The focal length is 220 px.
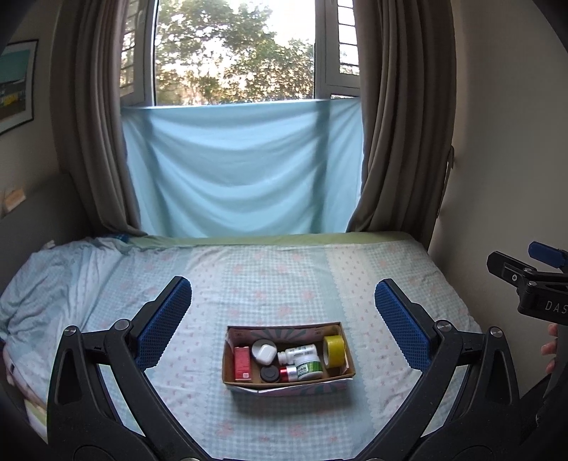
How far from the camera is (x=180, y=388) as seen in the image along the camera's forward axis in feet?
1.329

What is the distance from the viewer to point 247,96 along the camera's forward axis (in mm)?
928

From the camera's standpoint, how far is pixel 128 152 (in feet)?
3.054

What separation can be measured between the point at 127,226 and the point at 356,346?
1.186 m

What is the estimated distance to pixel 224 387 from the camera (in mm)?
433

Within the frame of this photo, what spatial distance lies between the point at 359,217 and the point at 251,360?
0.821 m

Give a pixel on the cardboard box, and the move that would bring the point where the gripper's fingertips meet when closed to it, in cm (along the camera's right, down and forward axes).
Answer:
(288, 354), offset (1.1, 33.0, 36.6)

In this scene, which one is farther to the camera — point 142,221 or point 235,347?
point 142,221

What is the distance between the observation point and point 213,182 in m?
1.092

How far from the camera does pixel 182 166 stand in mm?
1033

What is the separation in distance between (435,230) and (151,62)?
1761 mm

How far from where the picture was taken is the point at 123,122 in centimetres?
85.2

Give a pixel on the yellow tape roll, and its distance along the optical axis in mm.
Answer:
[333, 350], 463 mm

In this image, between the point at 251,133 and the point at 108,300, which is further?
the point at 251,133

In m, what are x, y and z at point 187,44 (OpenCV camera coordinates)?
(-0.485, -0.864, 0.755)

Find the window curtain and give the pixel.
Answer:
(241,170)

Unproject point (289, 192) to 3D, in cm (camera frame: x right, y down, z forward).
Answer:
(2.4, -13.2, 114.5)

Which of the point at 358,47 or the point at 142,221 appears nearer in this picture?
the point at 358,47

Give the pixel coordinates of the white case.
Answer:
(264, 350)

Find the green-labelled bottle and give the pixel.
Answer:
(307,369)

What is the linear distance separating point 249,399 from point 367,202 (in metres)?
0.925

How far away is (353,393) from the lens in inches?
16.30

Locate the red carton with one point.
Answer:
(241, 363)
